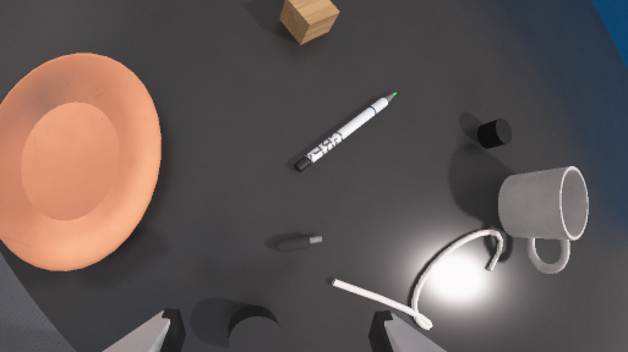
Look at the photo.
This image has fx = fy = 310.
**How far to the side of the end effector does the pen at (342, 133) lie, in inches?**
2.0 in right, approximately.

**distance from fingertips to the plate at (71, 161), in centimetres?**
19.8 cm, roughly.

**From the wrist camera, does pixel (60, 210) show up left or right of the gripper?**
Left, judging by the image.

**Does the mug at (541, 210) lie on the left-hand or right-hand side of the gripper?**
From what I can see, right.

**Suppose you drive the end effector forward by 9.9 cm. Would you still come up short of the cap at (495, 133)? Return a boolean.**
true

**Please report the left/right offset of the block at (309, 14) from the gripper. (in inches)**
Close to 0.9 in right.

